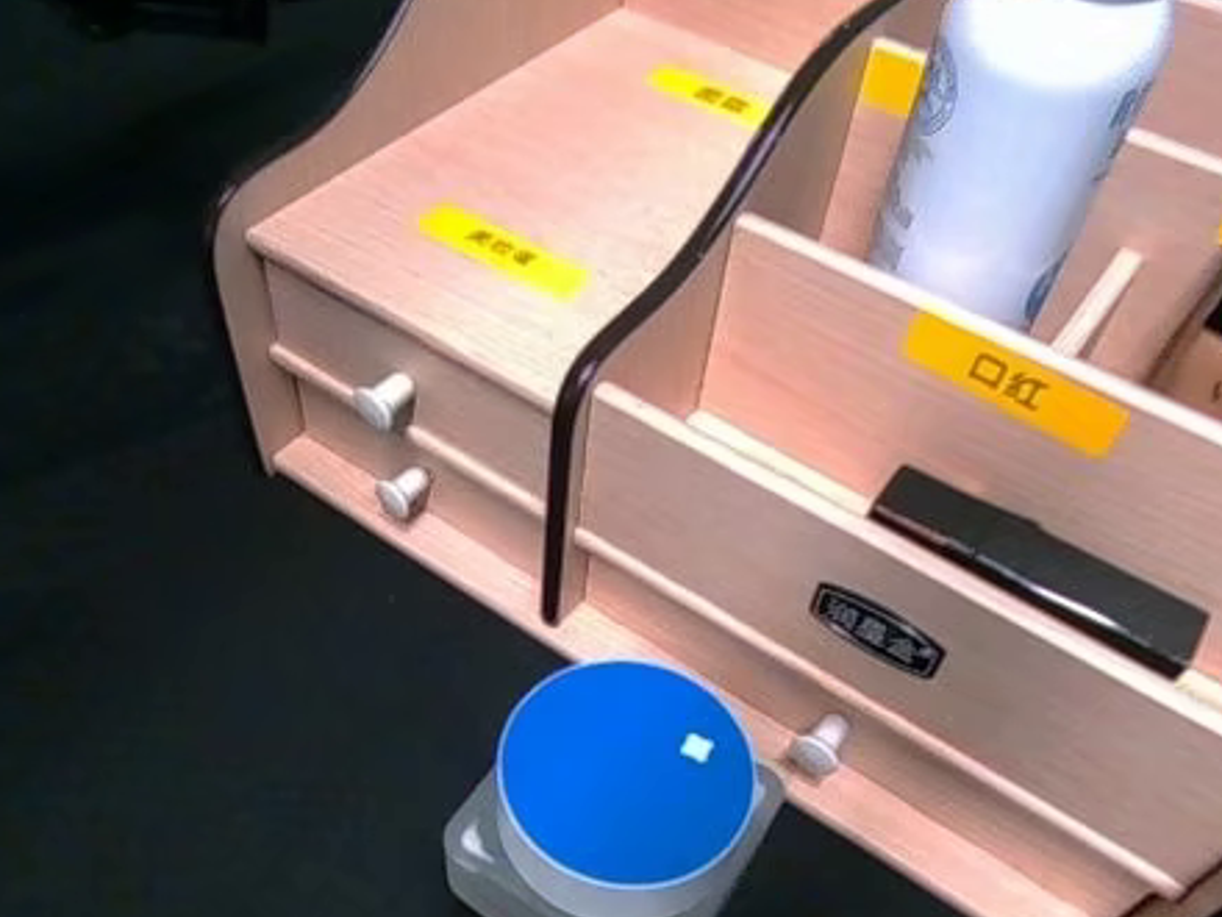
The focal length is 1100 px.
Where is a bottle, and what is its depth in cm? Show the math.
Position in the image: (1048, 48)
Opposite edges: (928, 65), (1117, 154)
Size in the image = sqrt((1117 - 928)^2 + (154 - 65)^2) = 209 px
Actual size ≈ 4.2 cm
Depth = focal length * actual size / size in the image = 1100 * 4.2 / 209 = 22.1 cm
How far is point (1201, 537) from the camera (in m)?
0.233
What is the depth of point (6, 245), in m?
0.406
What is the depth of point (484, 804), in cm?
24.1
